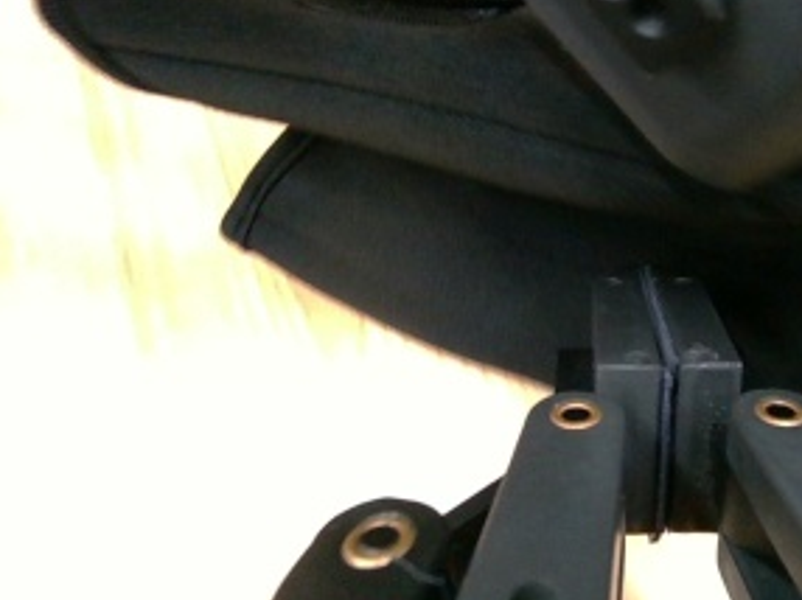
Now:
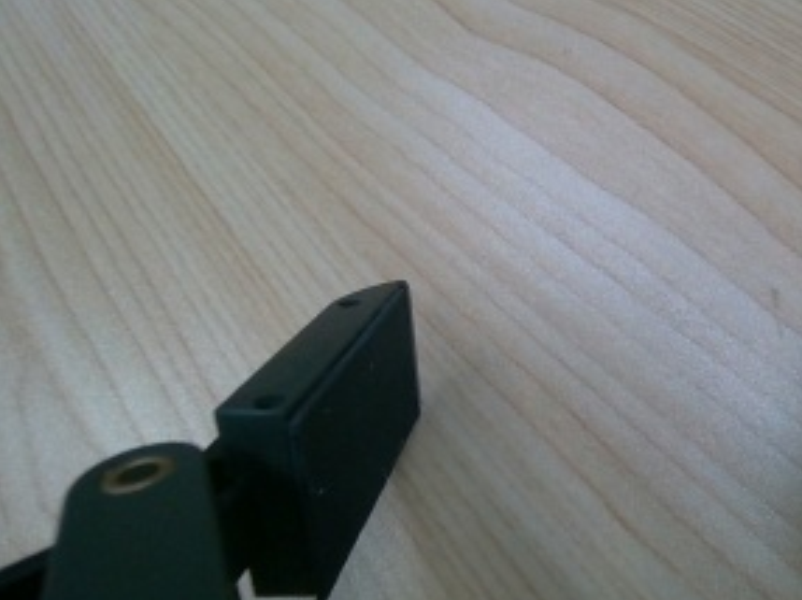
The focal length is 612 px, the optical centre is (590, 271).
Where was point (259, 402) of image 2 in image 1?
on the gripper
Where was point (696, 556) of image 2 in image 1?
out of view
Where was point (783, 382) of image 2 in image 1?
out of view
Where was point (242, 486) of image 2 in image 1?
on the gripper
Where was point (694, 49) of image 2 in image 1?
out of view
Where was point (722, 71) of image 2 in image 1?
out of view
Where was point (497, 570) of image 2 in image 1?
out of view
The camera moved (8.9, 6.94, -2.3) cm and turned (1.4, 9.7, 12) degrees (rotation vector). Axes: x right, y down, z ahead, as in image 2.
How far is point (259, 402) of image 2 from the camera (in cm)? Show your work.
Match in image 1: it moves with the camera, so can't triangulate
Depth by eye ≈ 5.8 cm
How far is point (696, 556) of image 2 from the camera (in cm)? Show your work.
Match in image 1: out of view, so can't triangulate
Depth by eye ≈ 9.2 cm
